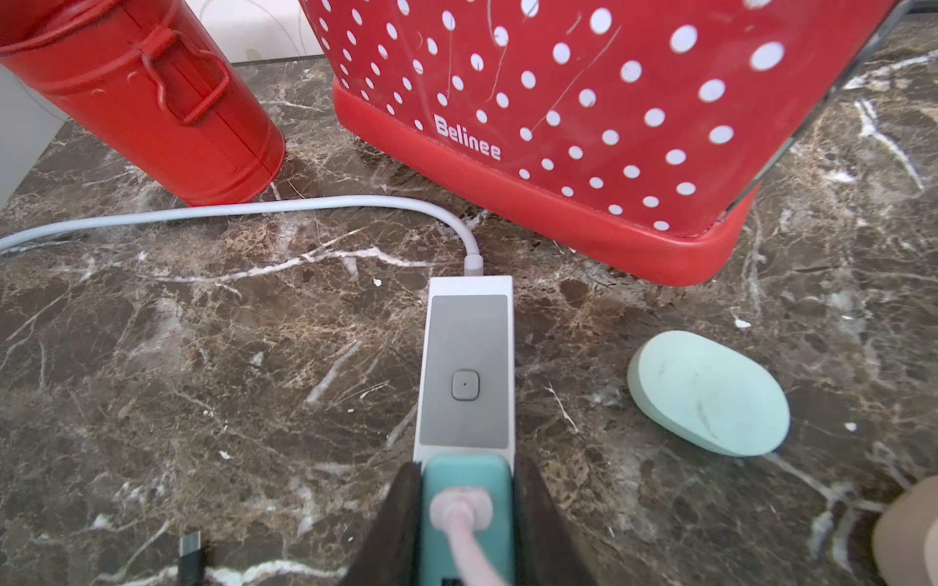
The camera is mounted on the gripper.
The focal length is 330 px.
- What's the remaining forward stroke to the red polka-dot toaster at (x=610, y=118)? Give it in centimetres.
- 7.4 centimetres from the fingertips.
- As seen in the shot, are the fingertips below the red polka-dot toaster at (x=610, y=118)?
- Yes.
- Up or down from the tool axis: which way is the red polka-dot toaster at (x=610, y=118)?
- The gripper should go up.
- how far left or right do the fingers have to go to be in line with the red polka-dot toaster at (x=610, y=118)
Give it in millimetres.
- Best guess: 52 millimetres to the right.
